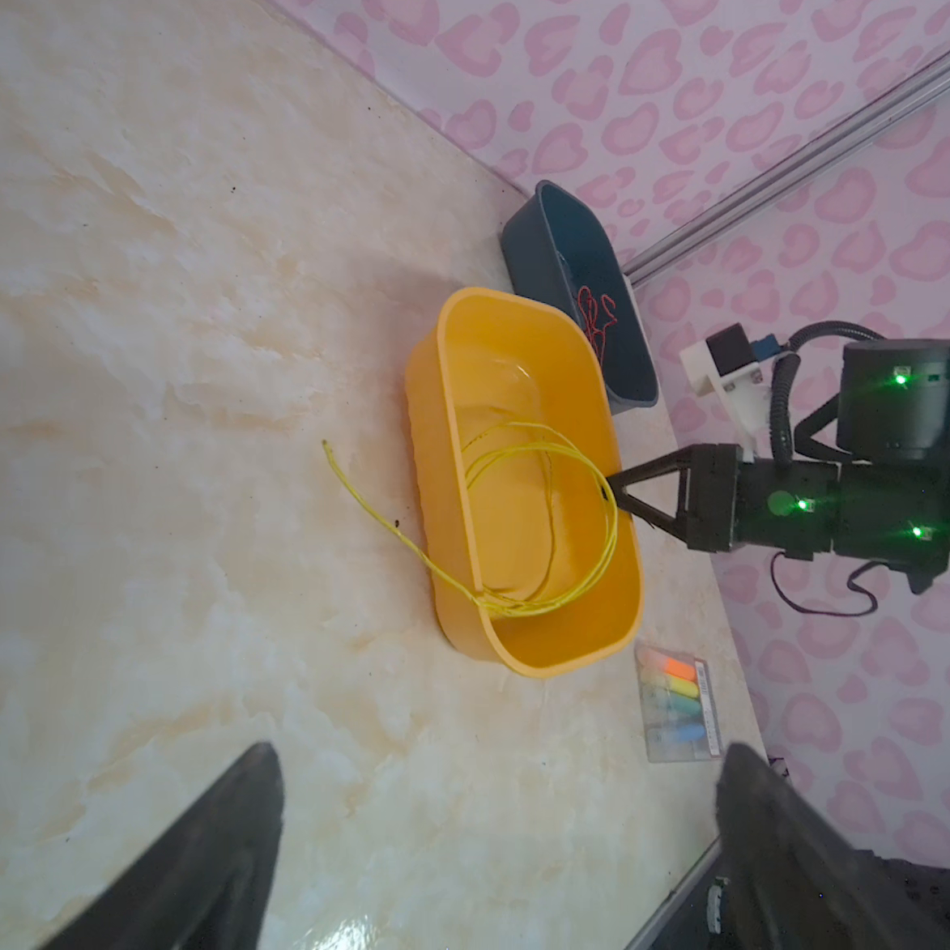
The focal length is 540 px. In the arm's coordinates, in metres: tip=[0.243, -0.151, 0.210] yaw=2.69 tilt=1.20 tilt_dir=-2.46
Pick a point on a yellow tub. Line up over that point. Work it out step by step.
Yellow tub: pixel (501, 364)
Where the gripper would land: (101, 802)
Gap right in the picture ≈ 0.197 m
Gap up in the picture ≈ 0.304 m
Picture right, in the arm's axes = (cos(yaw), sin(yaw)) = (cos(2.69), sin(2.69)) = (-0.900, 0.436)
Picture up, in the arm's axes = (-sin(yaw), cos(yaw)) = (-0.436, -0.900)
Move = gap right × picture right + gap up × picture up = 0.197 × (-0.900, 0.436) + 0.304 × (-0.436, -0.900) = (-0.310, -0.188) m
New position = tip + move = (0.243, -0.151) + (-0.310, -0.188) = (-0.067, -0.339) m
Length of the move = √((-0.310)² + (-0.188)²) = 0.363 m
Lined up before moving (within 0.02 m)? 0.363 ≥ 0.02, so no
